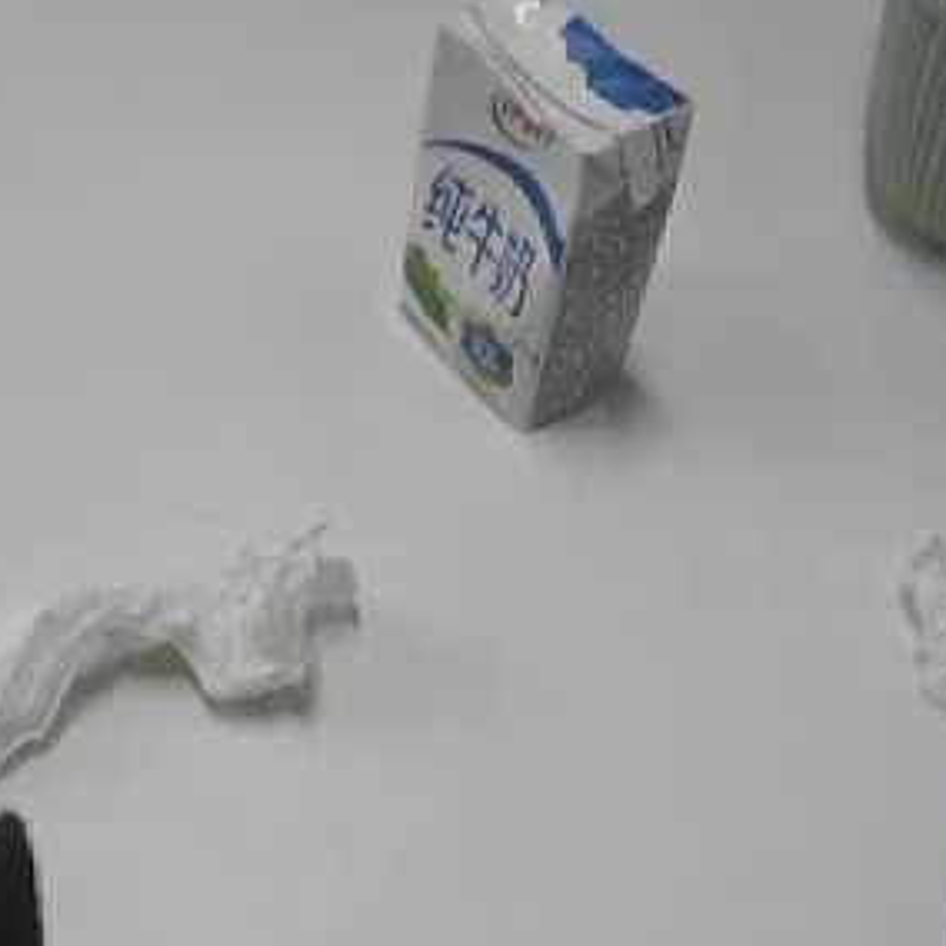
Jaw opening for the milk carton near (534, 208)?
A grasp on the milk carton near (534, 208) requires a jaw opening of about 7 cm.
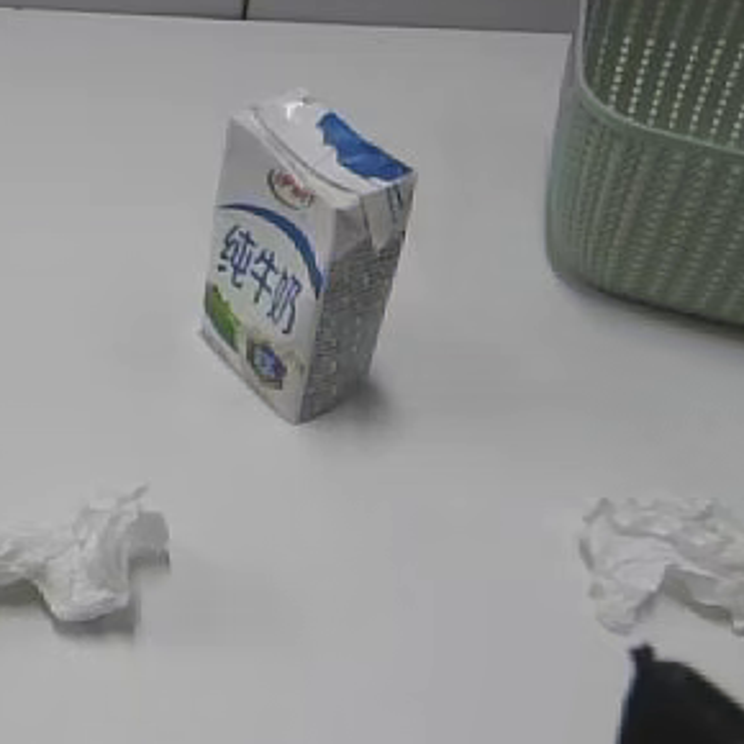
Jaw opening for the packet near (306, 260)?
A grasp on the packet near (306, 260) requires a jaw opening of about 7 cm.
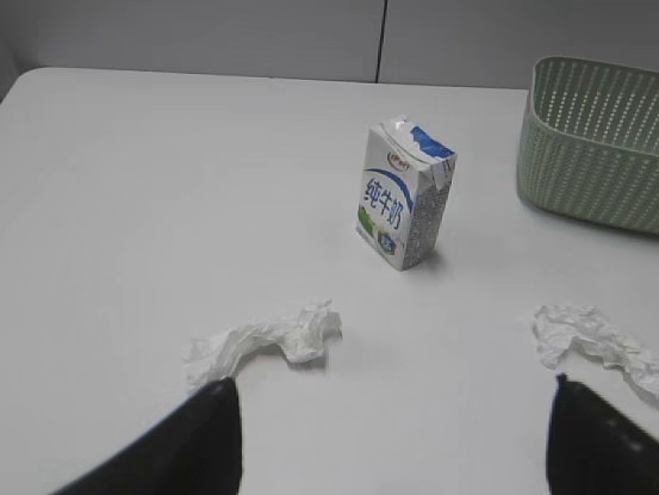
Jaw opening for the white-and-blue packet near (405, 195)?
A grasp on the white-and-blue packet near (405, 195) requires a jaw opening of about 7 cm.
